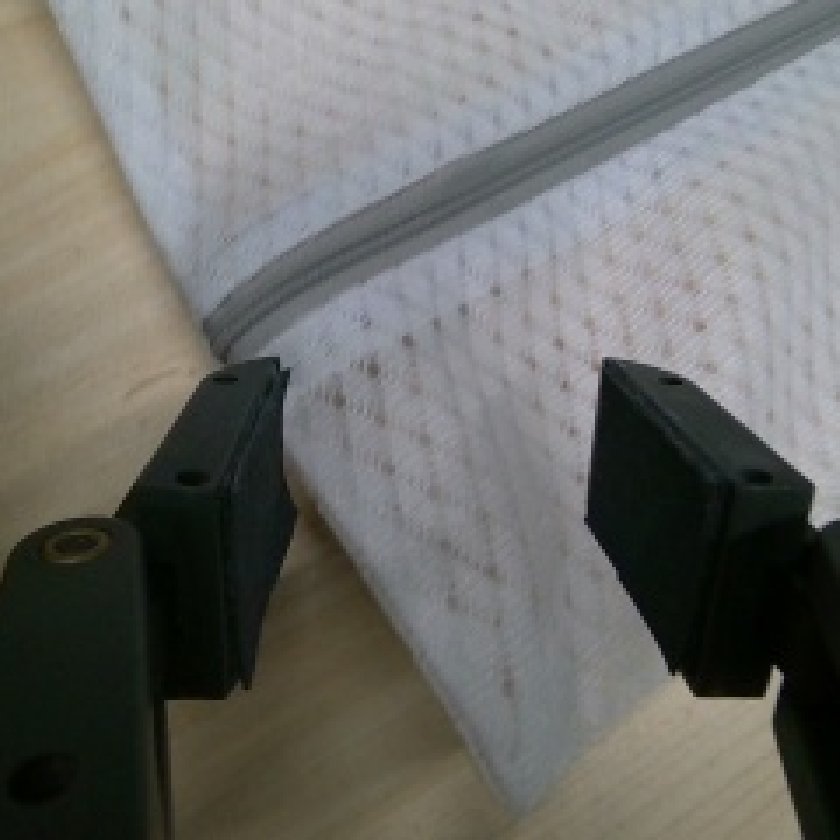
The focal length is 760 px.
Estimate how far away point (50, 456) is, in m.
0.118
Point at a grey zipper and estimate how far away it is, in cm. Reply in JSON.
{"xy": [519, 166], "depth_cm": 13.4}
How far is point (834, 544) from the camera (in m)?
0.070
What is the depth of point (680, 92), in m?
0.141
